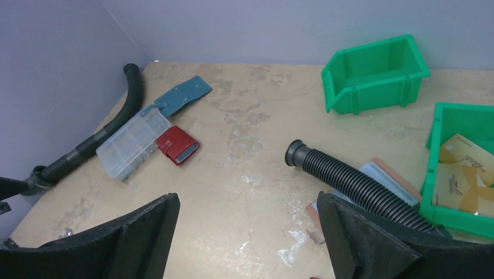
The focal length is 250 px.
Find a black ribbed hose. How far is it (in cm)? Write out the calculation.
Pixel: (343, 177)
Endpoints: (288, 147), (439, 234)
Span in the image = √((439 − 288)² + (234 − 147)²) = 174 px
True span ≈ 25.7 cm
Distance from the camera = focal length × true span / span in the image = 250 × 25.7 / 174 = 36.9 cm
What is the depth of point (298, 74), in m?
0.656
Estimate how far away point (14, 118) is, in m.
0.696
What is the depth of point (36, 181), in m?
0.713
